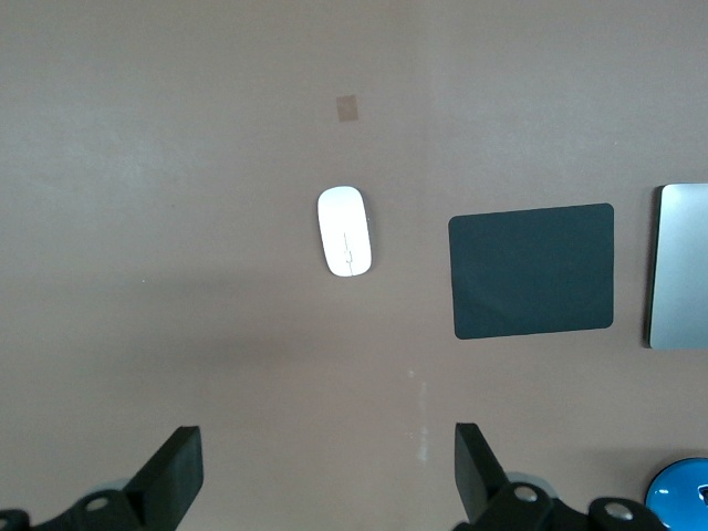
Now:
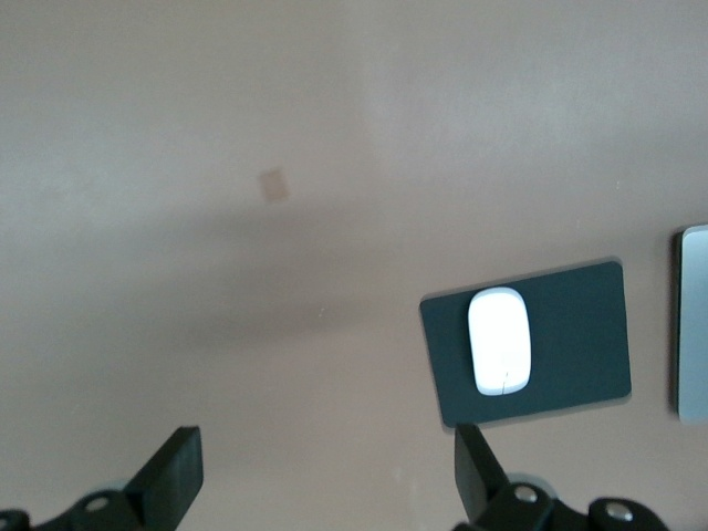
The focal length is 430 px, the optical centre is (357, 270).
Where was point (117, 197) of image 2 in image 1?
[217, 101]
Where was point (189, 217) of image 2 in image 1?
[273, 125]
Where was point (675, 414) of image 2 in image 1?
[647, 342]
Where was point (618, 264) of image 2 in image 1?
[611, 207]
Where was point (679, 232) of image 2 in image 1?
[660, 187]
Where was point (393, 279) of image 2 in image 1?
[430, 198]
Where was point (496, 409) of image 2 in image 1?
[501, 326]
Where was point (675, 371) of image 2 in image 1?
[649, 307]
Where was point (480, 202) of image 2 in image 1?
[507, 143]
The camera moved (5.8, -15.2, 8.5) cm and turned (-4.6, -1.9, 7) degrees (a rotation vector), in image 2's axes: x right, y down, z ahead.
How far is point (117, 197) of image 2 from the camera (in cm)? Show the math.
Match in image 1: (217, 101)
Lens distortion: small
With the camera's turn undone = (217, 101) rotated by (4.6, 1.9, -7) degrees = (206, 80)
Parallax in y = 80 - 197 = -117 px
Pixels from centre = 80 - 270 = -190 px
Depth = (focal length × move down - pixels from centre × move ahead) / parallax = (430 × (-15.2) - (-190) × 8.5) / (-117) = (-6536 - (-1615)) / (-117) = -4921 / (-117) = 42.1 cm
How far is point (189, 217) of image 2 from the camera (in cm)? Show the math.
Match in image 1: (273, 125)
Lens distortion: small
With the camera's turn undone = (273, 125) rotated by (4.6, 1.9, -7) degrees = (266, 97)
Parallax in y = 97 - 217 = -120 px
Pixels from centre = 97 - 270 = -173 px
Depth = (focal length × move down - pixels from centre × move ahead) / parallax = (430 × (-15.2) - (-173) × 8.5) / (-120) = (-6536 - (-1470.5)) / (-120) = -5065.5 / (-120) = 42.2 cm
